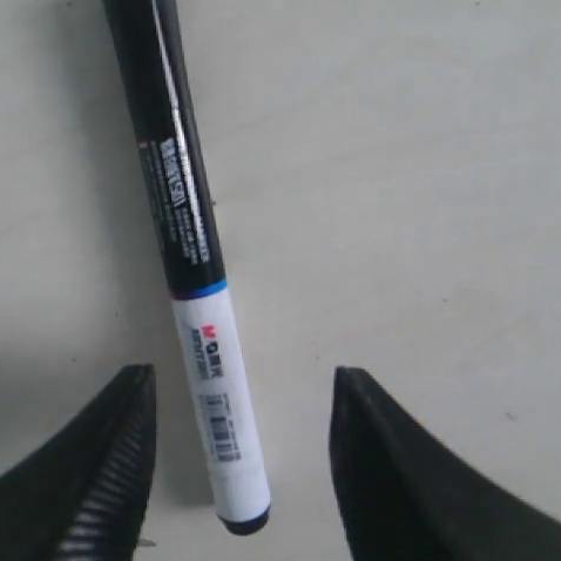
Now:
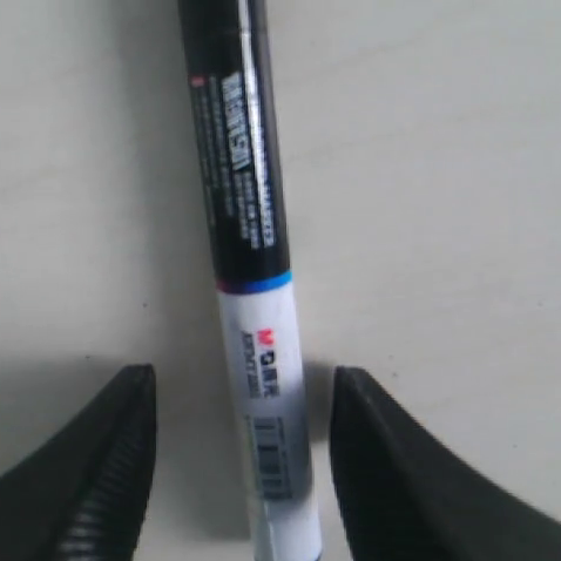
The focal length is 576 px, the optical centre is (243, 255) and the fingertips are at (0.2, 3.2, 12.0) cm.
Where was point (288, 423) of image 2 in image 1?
[232, 397]
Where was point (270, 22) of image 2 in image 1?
[193, 101]
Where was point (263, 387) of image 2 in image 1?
[210, 371]
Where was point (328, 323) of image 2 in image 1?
[259, 318]
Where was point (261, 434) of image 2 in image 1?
[212, 409]
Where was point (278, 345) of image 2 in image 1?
[219, 337]
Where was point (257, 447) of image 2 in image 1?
[210, 420]
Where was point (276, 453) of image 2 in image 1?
[225, 423]
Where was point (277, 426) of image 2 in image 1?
[224, 401]
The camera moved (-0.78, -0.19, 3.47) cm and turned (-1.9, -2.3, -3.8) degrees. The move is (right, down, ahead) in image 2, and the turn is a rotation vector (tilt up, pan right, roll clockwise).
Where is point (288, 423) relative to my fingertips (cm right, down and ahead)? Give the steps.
Match in image 1: (232, 397)
Lens distortion: small
Corrected for the turn = (232, 397) rotated by (1.9, 2.3, 3.8) degrees = (246, 377)
Shift in y = 377 − 423 = -46 px
Pixels from centre = 377 − 255 = 122 px
Depth = (focal length × move down − pixels from centre × move ahead) ÷ shift = (576 × (-0.19) − 122 × 3.47) ÷ (-46) = (-109.44 − 423.34) ÷ (-46) = -532.78 ÷ (-46) = 11.6 cm
Right of the camera = (x − centre x) × depth ÷ focal length = (288 − 243) × 11.6 ÷ 576 = 0.9 cm
Down from the camera = (y − centre y) × depth ÷ focal length = (423 − 255) × 11.6 ÷ 576 = 3.4 cm
Offset = (right, down, depth) − fingertips = (0.9, 3.4, 11.6) − (0.2, 3.2, 12.0) = (0.7, 0.2, -0.4) cm
Between the fingers? yes
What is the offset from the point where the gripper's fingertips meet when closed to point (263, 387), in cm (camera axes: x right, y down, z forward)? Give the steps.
Match in image 1: (210, 371)
Lens distortion: small
Corrected for the turn = (210, 371) rotated by (1.9, 2.3, 3.8) degrees = (226, 349)
Shift in y = 349 − 387 = -38 px
Pixels from centre = 349 − 255 = 94 px
Depth = (focal length × move down − pixels from centre × move ahead) ÷ shift = (576 × (-0.19) − 94 × 3.47) ÷ (-38) = (-109.44 − 326.18) ÷ (-38) = -435.62 ÷ (-38) = 11.5 cm
Right of the camera = (x − centre x) × depth ÷ focal length = (263 − 243) × 11.5 ÷ 576 = 0.4 cm
Down from the camera = (y − centre y) × depth ÷ focal length = (387 − 255) × 11.5 ÷ 576 = 2.6 cm
Offset = (right, down, depth) − fingertips = (0.4, 2.6, 11.5) − (0.2, 3.2, 12.0) = (0.2, -0.6, -0.5) cm
Between the fingers? yes
